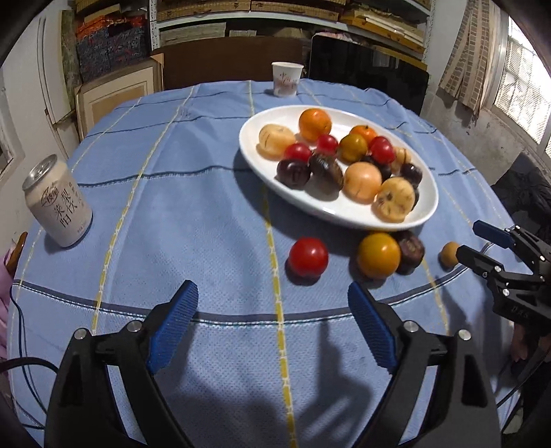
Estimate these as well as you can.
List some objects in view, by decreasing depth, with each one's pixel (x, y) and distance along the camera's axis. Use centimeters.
1. white paper cup: [286, 75], 38.3 cm
2. orange cherry tomato: [313, 123], 25.3 cm
3. orange cherry tomato: [367, 132], 24.9 cm
4. red cherry tomato: [326, 144], 24.0 cm
5. pale yellow fruit: [403, 156], 23.0 cm
6. pale yellow fruit: [274, 139], 22.0 cm
7. red cherry tomato: [301, 151], 21.2 cm
8. red cherry tomato: [382, 150], 20.7 cm
9. white oval plate: [342, 210], 19.9 cm
10. pale yellow fruit: [363, 180], 19.4 cm
11. pale yellow fruit: [395, 199], 17.2 cm
12. small yellow fruit: [447, 256], 16.6 cm
13. red cherry tomato: [308, 257], 14.8 cm
14. orange cherry tomato: [378, 256], 14.4 cm

